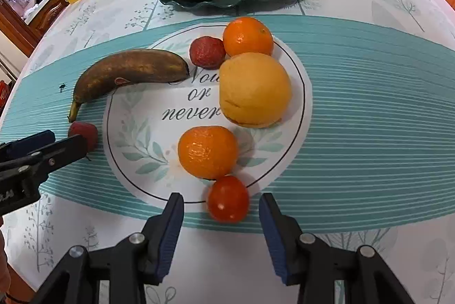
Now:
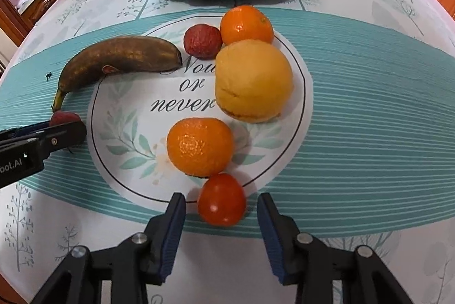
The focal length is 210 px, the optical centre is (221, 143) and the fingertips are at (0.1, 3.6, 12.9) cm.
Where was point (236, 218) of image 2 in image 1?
[241, 215]
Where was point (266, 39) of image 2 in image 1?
[265, 51]
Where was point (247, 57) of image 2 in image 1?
[247, 70]
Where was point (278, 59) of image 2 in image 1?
[277, 70]
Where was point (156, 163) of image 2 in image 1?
[169, 167]
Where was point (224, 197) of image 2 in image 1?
[230, 197]
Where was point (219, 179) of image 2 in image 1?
[225, 181]
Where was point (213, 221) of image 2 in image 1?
[221, 218]
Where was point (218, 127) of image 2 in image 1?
[223, 135]
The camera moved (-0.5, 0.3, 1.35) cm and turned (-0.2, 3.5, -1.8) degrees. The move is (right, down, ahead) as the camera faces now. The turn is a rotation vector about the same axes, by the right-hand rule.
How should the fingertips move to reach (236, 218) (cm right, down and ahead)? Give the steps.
Same point in image 1: (241, 215)
Lens distortion: small
Without the rotation = (241, 215) rotated by (0.2, -3.5, 1.8) degrees = (226, 214)
Disparity in x = 226 − 236 = -10 px
Pixels from centre = 226 − 221 = 5 px
Depth = (focal length × move right − pixels from centre × move ahead) / disparity = (210 × (-0.5) − 5 × 1.35) / (-10) = (-105 − 6.75) / (-10) = -111.75 / (-10) = 11.2 cm
Right of the camera ≈ 0.8 cm
Down from the camera ≈ 4.2 cm
From the fingertips = (right, down, depth) − fingertips = (0.8, 4.2, 11.2) − (0.1, 3.6, 12.9) = (0.7, 0.6, -1.7) cm
If I closed now, would that point be between the fingertips? yes
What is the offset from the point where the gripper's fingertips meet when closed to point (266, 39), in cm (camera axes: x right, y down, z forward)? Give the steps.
Same point in image 1: (265, 51)
Lens distortion: too large to triangulate
Depth ≈ 14.6 cm
Right of the camera ≈ 3.5 cm
Down from the camera ≈ -8.0 cm
From the fingertips = (right, down, depth) − fingertips = (3.5, -8.0, 14.6) − (0.1, 3.6, 12.9) = (3.4, -11.6, 1.7) cm
If I closed now, would that point be between the fingertips? no
